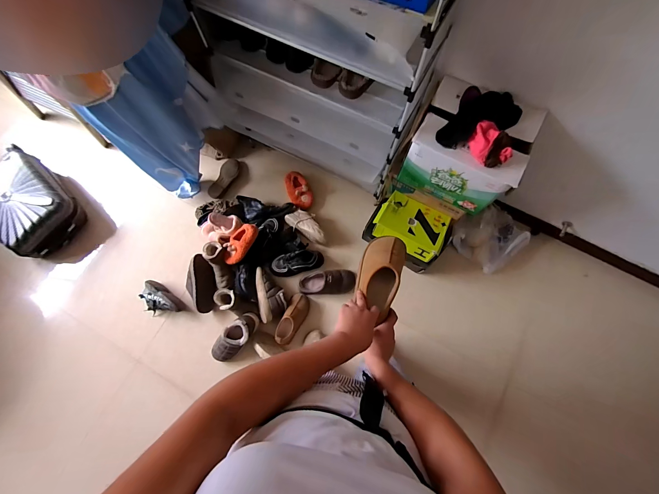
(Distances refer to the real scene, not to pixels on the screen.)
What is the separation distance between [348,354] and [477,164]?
80.3 centimetres

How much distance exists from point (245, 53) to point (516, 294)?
5.910 feet

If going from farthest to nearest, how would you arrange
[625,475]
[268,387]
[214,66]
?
[625,475], [214,66], [268,387]

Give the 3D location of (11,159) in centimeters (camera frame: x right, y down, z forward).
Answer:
(-162.7, -45.0, 145.4)

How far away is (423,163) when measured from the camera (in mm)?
1058

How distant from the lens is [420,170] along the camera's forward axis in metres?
1.105

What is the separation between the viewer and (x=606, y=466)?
135.1 centimetres

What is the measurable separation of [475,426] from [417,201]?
1.290 metres

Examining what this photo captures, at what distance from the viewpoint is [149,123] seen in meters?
1.125

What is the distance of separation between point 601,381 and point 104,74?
2471 mm

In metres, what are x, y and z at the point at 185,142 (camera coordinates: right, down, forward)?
(-0.646, -0.468, 1.274)

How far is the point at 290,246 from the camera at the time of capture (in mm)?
1473

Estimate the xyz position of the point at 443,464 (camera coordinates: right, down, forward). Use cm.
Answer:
(14.3, 27.3, 35.6)

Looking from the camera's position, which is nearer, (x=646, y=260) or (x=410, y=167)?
(x=410, y=167)

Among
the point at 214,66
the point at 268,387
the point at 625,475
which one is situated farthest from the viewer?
the point at 625,475

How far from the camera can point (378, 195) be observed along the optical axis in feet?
4.753

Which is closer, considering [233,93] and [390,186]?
[233,93]

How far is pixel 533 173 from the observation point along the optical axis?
54.56 inches

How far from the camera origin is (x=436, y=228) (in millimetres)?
1304

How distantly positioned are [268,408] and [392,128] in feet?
3.052

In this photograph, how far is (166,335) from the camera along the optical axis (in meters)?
1.492

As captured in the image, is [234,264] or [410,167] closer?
[410,167]

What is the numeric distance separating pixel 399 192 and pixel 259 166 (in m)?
0.827
